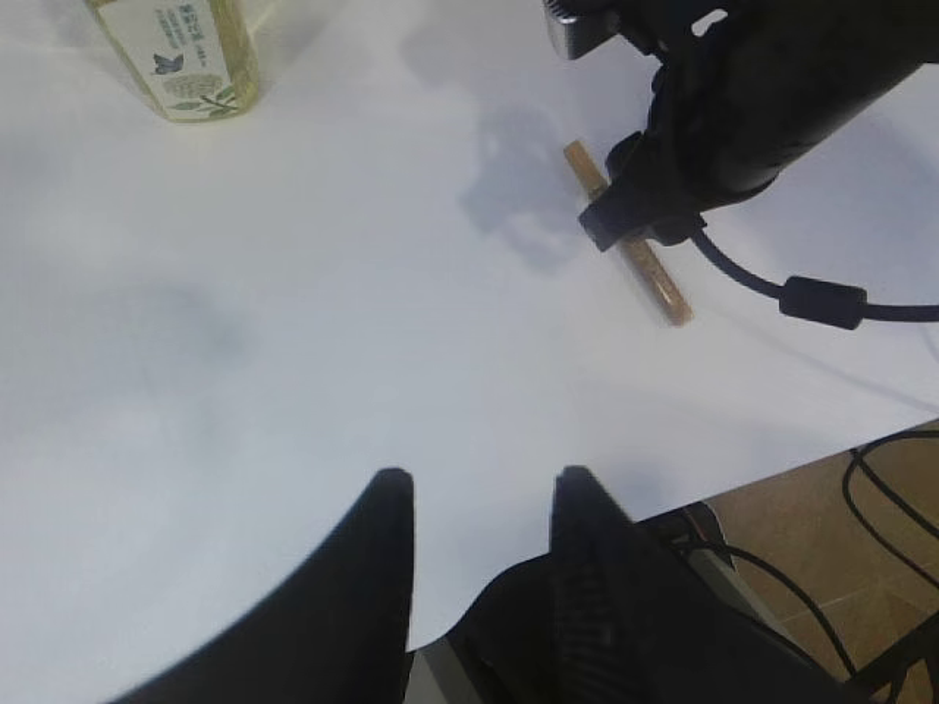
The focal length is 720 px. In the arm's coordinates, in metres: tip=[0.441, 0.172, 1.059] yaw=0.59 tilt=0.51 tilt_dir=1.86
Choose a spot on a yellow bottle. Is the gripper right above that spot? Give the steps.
Yellow bottle: at (187, 52)
Spot straight below the gripper: (393, 445)
Offset right in the image ~ -0.103 m
Offset up in the image ~ 0.184 m
Image right, in the arm's axes = (cos(yaw), sin(yaw)) = (cos(0.59), sin(0.59)) = (0.831, 0.556)
Image up, in the arm's axes = (-sin(yaw), cos(yaw)) = (-0.556, 0.831)
Move = offset right * image right + offset up * image up = -0.103 * (0.831, 0.556) + 0.184 * (-0.556, 0.831) = (-0.188, 0.096) m
Target = tip + move = (0.441, 0.172) + (-0.188, 0.096) = (0.253, 0.268) m
Distance to move = sqrt((-0.188)**2 + 0.096**2) = 0.211 m
Lined up (within 0.02 m)? 0.211 >= 0.02, so no
